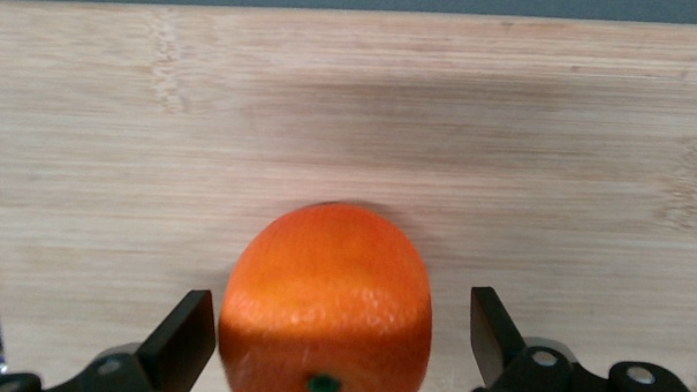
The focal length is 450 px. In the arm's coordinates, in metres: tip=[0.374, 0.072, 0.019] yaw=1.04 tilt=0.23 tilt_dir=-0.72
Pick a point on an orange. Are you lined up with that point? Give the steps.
Orange: pixel (324, 328)
Going straight down, the gripper lands at: (344, 318)
Error right in the picture ≈ 0.000 m
Error up in the picture ≈ 0.028 m (measured in the arm's xy plane; from this camera angle, the point appears below the landing spot)
Picture right, in the arm's axes = (cos(yaw), sin(yaw)) = (cos(1.04), sin(1.04)) = (0.506, 0.862)
Picture up, in the arm's axes = (-sin(yaw), cos(yaw)) = (-0.862, 0.506)
Move = error right · picture right + error up · picture up = 0.000 · (0.506, 0.862) + 0.028 · (-0.862, 0.506) = (-0.024, 0.014) m
Goal = tip + move = (0.374, 0.072) + (-0.024, 0.014) = (0.350, 0.086) m
Distance to move = √((-0.024)² + 0.014²) = 0.028 m
Lined up (within 0.02 m)? 0.028 ≥ 0.02, so no
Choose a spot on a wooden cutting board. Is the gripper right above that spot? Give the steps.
Wooden cutting board: pixel (551, 158)
Going straight down, the gripper lands at: (344, 318)
Error right in the picture ≈ 0.073 m
Error up in the picture ≈ 0.058 m
Picture right, in the arm's axes = (cos(yaw), sin(yaw)) = (cos(1.04), sin(1.04)) = (0.506, 0.862)
Picture up, in the arm's axes = (-sin(yaw), cos(yaw)) = (-0.862, 0.506)
Move = error right · picture right + error up · picture up = 0.073 · (0.506, 0.862) + 0.058 · (-0.862, 0.506) = (-0.013, 0.092) m
Goal = tip + move = (0.374, 0.072) + (-0.013, 0.092) = (0.361, 0.164) m
Distance to move = √((-0.013)² + 0.092²) = 0.093 m
Lined up (within 0.02 m)? 0.093 ≥ 0.02, so no
